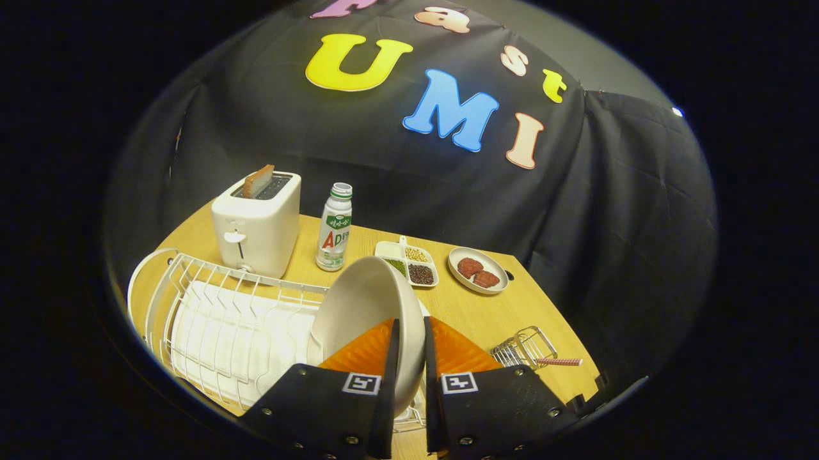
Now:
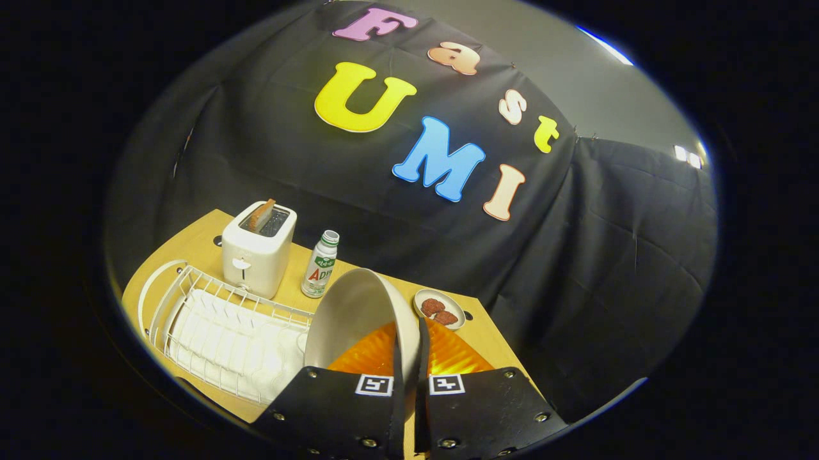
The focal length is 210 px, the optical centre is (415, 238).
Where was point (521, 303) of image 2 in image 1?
[558, 260]
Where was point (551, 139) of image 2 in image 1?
[560, 90]
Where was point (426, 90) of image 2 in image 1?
[422, 47]
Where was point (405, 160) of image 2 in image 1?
[415, 111]
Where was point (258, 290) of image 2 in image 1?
[262, 268]
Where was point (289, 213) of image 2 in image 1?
[291, 177]
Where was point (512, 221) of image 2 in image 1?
[538, 169]
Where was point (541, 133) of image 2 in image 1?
[549, 85]
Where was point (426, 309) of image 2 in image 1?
[464, 270]
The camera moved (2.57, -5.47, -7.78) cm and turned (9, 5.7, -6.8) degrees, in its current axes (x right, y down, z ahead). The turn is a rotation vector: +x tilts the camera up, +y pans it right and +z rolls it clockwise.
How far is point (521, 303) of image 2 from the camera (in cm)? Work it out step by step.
Match in image 1: (558, 260)
Lens distortion: too large to triangulate
Depth ~ 102.6 cm
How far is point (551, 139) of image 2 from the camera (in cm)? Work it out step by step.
Match in image 1: (560, 90)
Lens distortion: too large to triangulate
Depth ~ 94.1 cm
